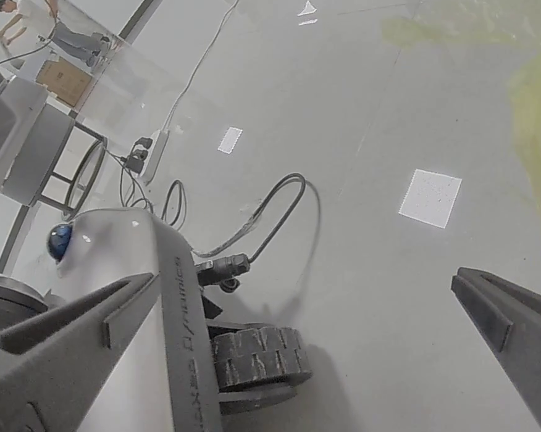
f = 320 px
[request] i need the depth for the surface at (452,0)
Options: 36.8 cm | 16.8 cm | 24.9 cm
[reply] 36.8 cm
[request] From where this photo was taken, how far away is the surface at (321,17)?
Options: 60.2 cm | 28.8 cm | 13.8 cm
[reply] 60.2 cm
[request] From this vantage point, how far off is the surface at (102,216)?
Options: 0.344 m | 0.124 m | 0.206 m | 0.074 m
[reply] 0.344 m
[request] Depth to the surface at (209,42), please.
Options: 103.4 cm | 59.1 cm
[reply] 103.4 cm
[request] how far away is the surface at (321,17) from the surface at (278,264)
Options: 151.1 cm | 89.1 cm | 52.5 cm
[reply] 52.5 cm
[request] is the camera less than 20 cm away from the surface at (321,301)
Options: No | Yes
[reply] No
